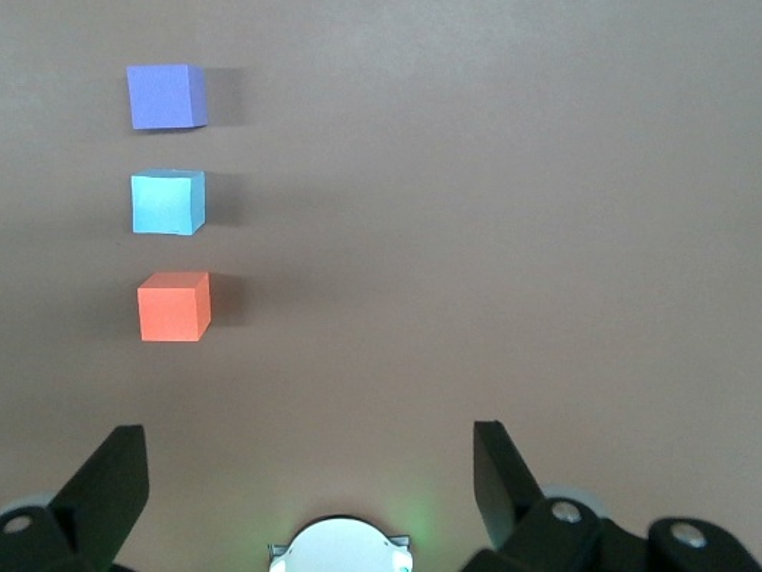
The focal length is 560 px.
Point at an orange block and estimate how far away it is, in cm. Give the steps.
Pixel: (172, 307)
Edge pixels: (138, 306), (211, 306)
Apparent span = 211 - 138 = 73 px
Physical span: about 7.9 cm
Distance = focal length * physical span / apparent span = 560 * 7.9 / 73 = 60.6 cm
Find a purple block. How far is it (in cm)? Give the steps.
Pixel: (164, 96)
Edge pixels: (129, 98), (204, 95)
Apparent span = sqrt((204 - 129)^2 + (98 - 95)^2) = 75 px
Physical span: about 7.4 cm
Distance = focal length * physical span / apparent span = 560 * 7.4 / 75 = 55.3 cm
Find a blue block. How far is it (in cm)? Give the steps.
Pixel: (166, 202)
Edge pixels: (168, 171), (168, 234)
Apparent span = 234 - 171 = 63 px
Physical span: about 6.4 cm
Distance = focal length * physical span / apparent span = 560 * 6.4 / 63 = 56.9 cm
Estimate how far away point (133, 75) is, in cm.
53.3
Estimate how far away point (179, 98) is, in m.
0.538
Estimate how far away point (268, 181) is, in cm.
62.1
